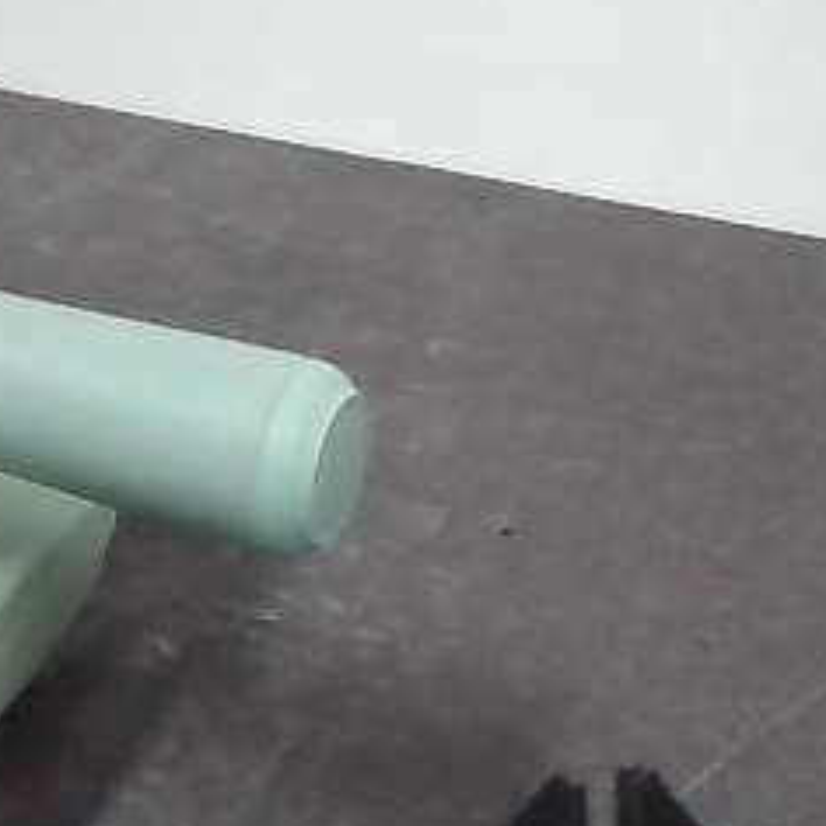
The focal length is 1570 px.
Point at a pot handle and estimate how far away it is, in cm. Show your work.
Location: (239, 439)
Edges: (70, 489), (109, 315)
Size in the image = sqrt((109 - 70)^2 + (489 - 315)^2) = 178 px
Physical size: about 2.8 cm
Distance from the camera = focal length * physical size / size in the image = 1570 * 2.8 / 178 = 24.7 cm
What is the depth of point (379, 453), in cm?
48.0
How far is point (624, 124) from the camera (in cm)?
71.7
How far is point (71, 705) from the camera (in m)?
0.353
